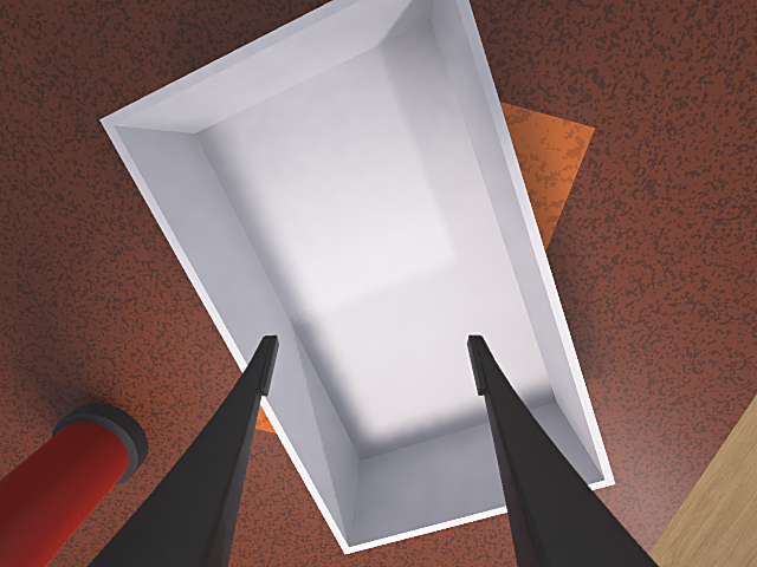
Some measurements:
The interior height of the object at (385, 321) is 10 centimetres.
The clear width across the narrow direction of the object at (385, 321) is 20 centimetres.
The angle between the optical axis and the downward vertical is 18 degrees.
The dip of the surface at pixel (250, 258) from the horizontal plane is 89 degrees.
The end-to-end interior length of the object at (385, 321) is 34 centimetres.
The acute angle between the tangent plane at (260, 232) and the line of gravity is 90 degrees.
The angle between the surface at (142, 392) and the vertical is 90 degrees.
